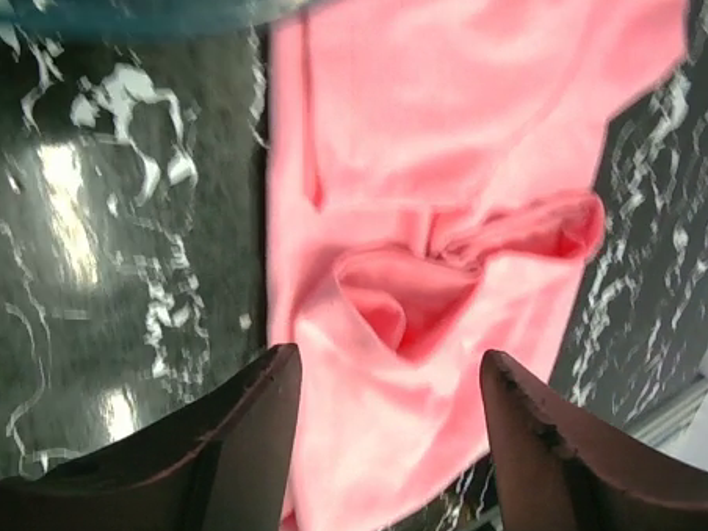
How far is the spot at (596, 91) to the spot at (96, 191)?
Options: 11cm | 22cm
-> 22cm
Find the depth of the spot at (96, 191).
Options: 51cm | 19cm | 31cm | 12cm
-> 19cm
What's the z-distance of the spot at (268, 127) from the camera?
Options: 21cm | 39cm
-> 21cm
